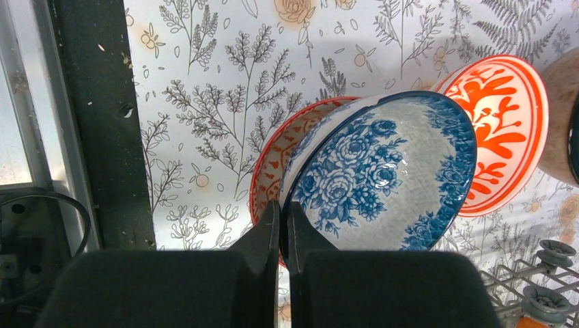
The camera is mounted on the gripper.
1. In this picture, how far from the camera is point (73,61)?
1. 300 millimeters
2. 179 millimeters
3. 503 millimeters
2
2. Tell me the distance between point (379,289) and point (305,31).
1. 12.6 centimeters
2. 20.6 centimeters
2
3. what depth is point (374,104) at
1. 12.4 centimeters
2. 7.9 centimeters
1
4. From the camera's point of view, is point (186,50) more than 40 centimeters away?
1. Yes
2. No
2
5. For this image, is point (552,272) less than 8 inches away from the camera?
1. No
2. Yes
1
